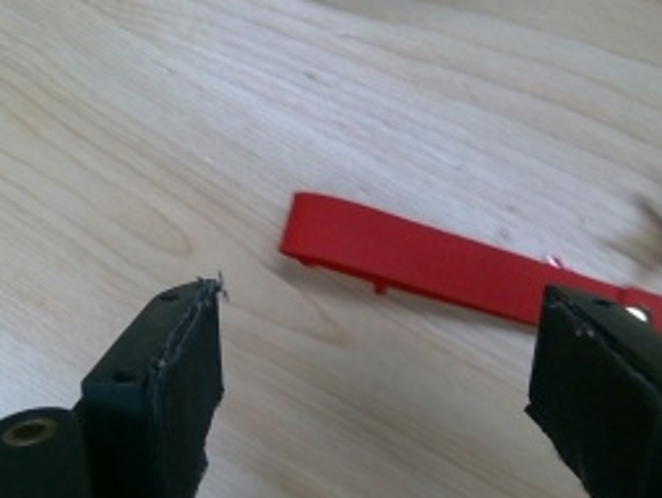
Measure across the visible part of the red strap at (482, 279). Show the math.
Physical size ≈ 1.5 cm
Endpoints: (474, 306), (492, 249)
Size in the image = √((492 − 474)² + (306 − 249)²) = 60 px
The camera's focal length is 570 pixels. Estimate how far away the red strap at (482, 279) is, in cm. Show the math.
Depth = focal length × physical size / size in the image = 570 × 1.5 / 60 = 14.2 cm
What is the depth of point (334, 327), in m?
0.152
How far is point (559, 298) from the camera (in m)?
0.091
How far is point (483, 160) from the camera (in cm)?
16.0
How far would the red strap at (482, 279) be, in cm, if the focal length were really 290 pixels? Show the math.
Depth = focal length × physical size / size in the image = 290 × 1.5 / 60 = 7.2 cm
